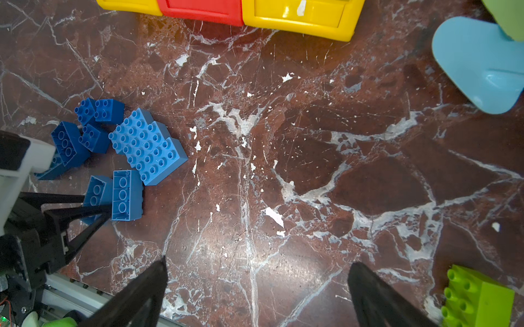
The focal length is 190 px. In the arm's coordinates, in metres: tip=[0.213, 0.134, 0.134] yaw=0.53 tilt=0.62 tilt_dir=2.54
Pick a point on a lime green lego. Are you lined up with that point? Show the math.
Lime green lego: pixel (466, 302)
Going straight down, the gripper lands at: (285, 220)
Offset right in the picture ≈ 0.149 m
Offset up in the picture ≈ -0.050 m
Picture right, in the arm's axes = (cos(yaw), sin(yaw)) = (cos(0.53), sin(0.53)) = (0.863, 0.506)
Picture up, in the arm's axes = (-sin(yaw), cos(yaw)) = (-0.506, 0.863)
Move = offset right × picture right + offset up × picture up = 0.149 × (0.863, 0.506) + (-0.050) × (-0.506, 0.863) = (0.154, 0.032) m
New position = tip + move = (0.213, 0.134) + (0.154, 0.032) = (0.367, 0.166) m
Distance to move = √(0.154² + 0.032²) = 0.157 m
Lined up (within 0.02 m)? 0.157 ≥ 0.02, so no
